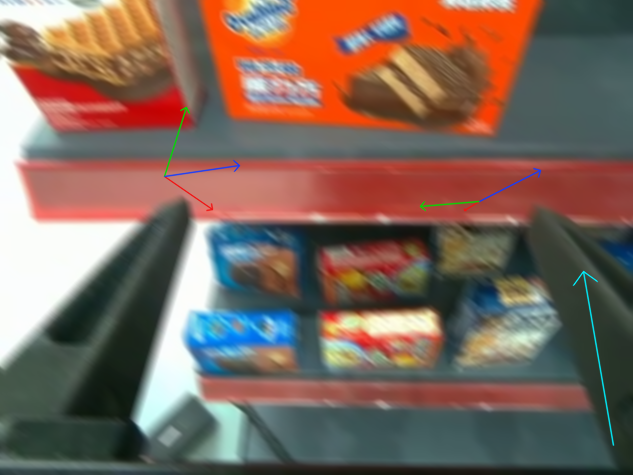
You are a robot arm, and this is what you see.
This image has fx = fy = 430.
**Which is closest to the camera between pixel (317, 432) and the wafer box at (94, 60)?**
the wafer box at (94, 60)

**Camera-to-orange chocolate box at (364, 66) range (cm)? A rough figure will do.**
22 cm

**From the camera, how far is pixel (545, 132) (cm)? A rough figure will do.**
26 cm

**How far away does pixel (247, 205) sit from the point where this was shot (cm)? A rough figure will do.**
26 cm

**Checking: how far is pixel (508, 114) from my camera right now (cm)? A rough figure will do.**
27 cm

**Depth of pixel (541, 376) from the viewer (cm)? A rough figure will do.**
54 cm

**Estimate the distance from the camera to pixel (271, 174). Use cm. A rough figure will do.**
25 cm

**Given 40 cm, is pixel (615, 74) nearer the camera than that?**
yes

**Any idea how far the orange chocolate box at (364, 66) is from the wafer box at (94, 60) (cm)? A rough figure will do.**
14 cm

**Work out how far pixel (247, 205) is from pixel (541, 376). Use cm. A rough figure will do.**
47 cm

